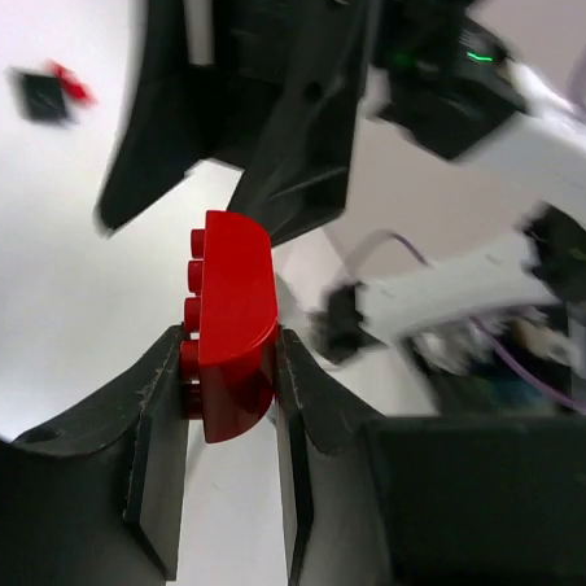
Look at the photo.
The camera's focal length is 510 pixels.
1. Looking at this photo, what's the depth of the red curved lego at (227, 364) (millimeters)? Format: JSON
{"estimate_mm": 120}
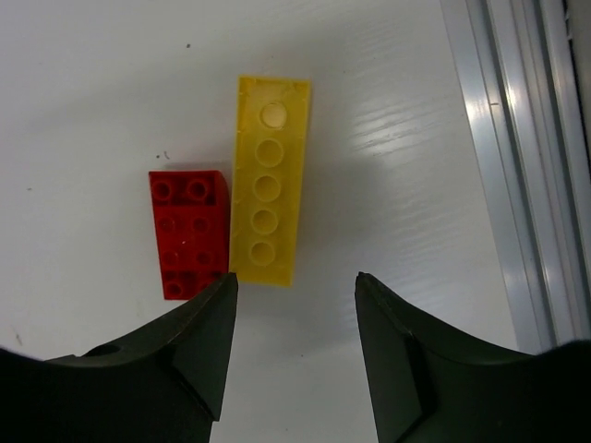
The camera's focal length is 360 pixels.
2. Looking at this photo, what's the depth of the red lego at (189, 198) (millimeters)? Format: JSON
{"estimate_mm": 166}
